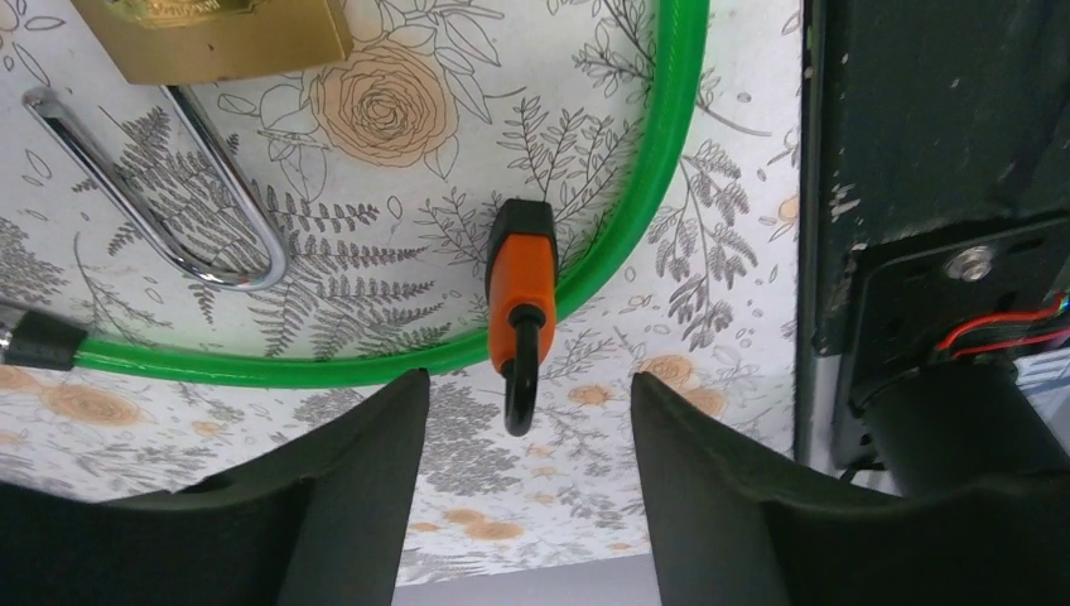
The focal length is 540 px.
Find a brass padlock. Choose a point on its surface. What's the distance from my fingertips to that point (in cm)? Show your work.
Where the fingertips would meet: pixel (529, 377), depth ≈ 14.9 cm
Brass padlock: pixel (176, 41), depth ≈ 12.1 cm
Ahead = object depth - fingertip depth = 12.1 - 14.9 = -2.8 cm
Right of the fingertips ≈ -7.9 cm
Down from the fingertips ≈ -7.9 cm
Straight-line distance = √(ahead² + right² + down²) = √((-2.8)² + (-7.9)² + (-7.9)²) = 11.5 cm
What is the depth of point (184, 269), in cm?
19.4
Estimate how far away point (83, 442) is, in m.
0.296
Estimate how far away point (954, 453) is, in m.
0.215
